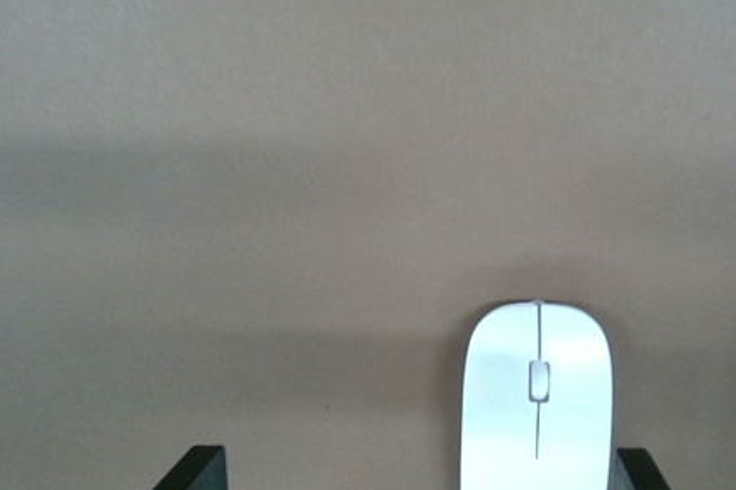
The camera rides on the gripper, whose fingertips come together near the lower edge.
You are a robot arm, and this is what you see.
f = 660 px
To center on the white mouse at (x=536, y=431), the arm must translate right.
In the pointing direction, the distance still to close between the jaws and the white mouse at (x=536, y=431) is 3.1 inches.
